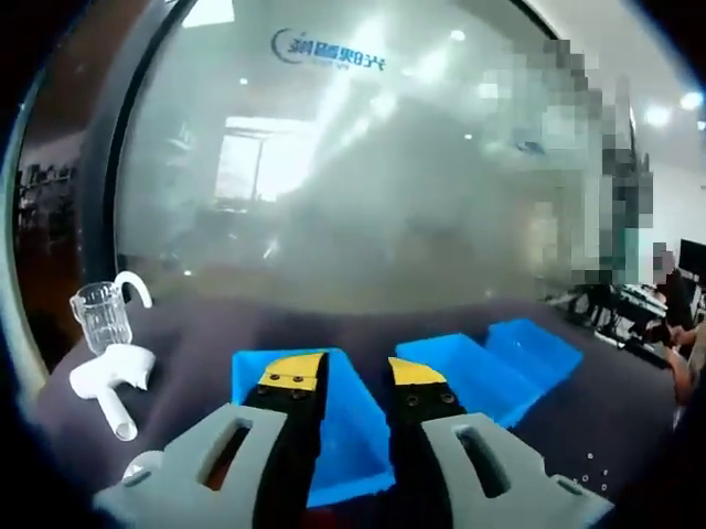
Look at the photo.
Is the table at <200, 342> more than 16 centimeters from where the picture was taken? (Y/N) Y
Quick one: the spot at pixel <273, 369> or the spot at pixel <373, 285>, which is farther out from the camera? the spot at pixel <373, 285>
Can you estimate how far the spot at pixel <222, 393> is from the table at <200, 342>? around 11.6 centimeters
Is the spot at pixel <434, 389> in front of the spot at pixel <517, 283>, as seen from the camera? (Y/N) Y
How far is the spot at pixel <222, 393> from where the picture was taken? around 19.2 centimeters
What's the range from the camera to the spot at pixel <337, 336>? around 39.4 centimeters
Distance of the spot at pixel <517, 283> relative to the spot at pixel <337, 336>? around 63.7 centimeters
